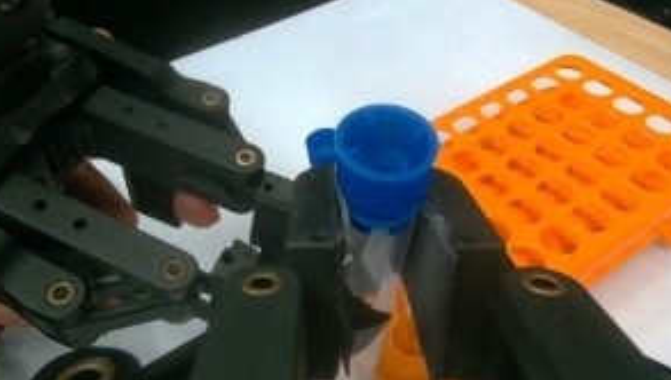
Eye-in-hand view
**Question:** Could you check which is nearer to the camera, the point at (145, 310) or the point at (415, 44)?
(A) the point at (145, 310)
(B) the point at (415, 44)
**Answer:** A

**Question:** Could you estimate how far the point at (566, 44) is from the camera?
(A) 10 inches
(B) 17 inches
**Answer:** B

**Question:** Need to know the nearer one: the point at (85, 186) or the point at (543, 163).
(A) the point at (543, 163)
(B) the point at (85, 186)
**Answer:** B

**Question:** I want the depth gap: how far behind the point at (184, 83) is the point at (392, 3)?
(A) 6 inches
(B) 4 inches
(C) 14 inches
(D) 9 inches
**Answer:** C

**Question:** Tell me how far it is between the point at (543, 163) and the point at (415, 44).
(A) 8 inches
(B) 13 inches
**Answer:** A

**Question:** Kindly provide the distance between the point at (566, 44) and the point at (184, 83).
(A) 16 inches
(B) 7 inches
**Answer:** A

**Question:** Distance, the point at (145, 310) to the point at (85, 186)? A rough figure will do.
**Answer:** 3 inches

